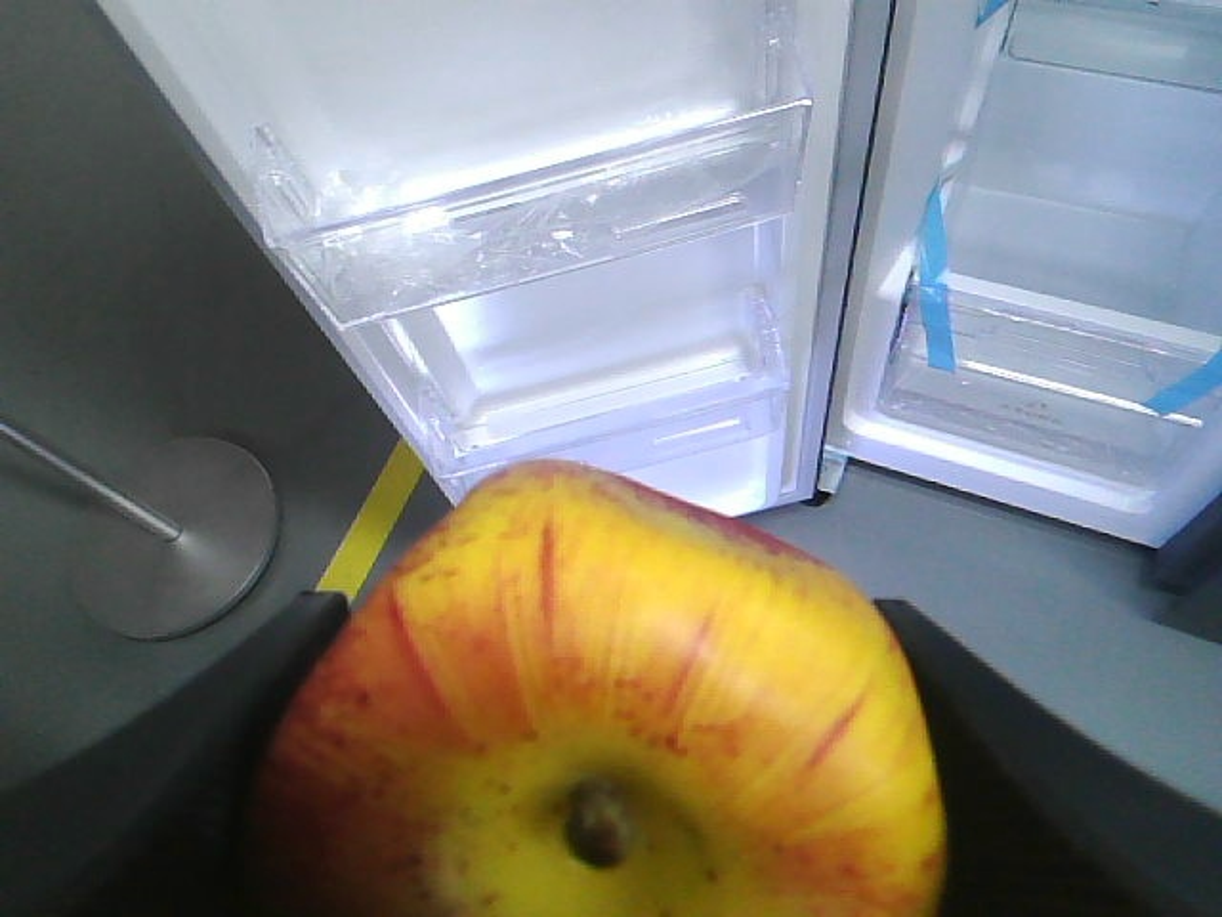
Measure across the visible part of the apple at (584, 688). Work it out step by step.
Physical size ≈ 6.3 cm
Edges: (300, 688), (915, 688)
Size in pixels = 915 - 300 = 615 px
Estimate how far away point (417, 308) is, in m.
0.506
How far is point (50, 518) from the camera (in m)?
1.274
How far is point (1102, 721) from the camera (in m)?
0.976
